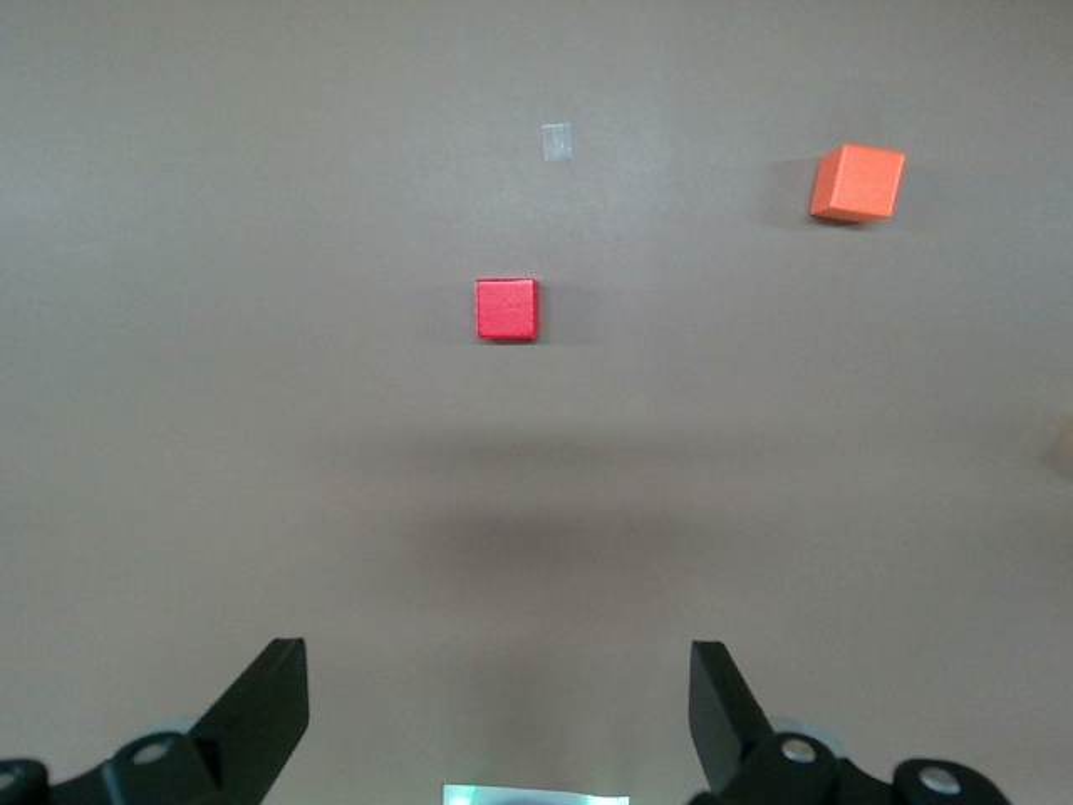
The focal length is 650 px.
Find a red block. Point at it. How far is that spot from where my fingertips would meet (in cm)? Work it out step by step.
Where the fingertips would meet: at (500, 655), depth ~ 16.4 cm
Red block: at (508, 306), depth ~ 53.6 cm
Ahead = object depth - fingertip depth = 53.6 - 16.4 = 37.2 cm
Right of the fingertips ~ -1.7 cm
Down from the fingertips ~ -14.7 cm
Straight-line distance = sqrt(ahead**2 + right**2 + down**2) = sqrt(37.2**2 + (-1.7)**2 + (-14.7)**2) = 40.0 cm
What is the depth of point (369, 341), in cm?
59.4
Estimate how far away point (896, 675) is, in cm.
63.1
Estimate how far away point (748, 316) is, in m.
0.573
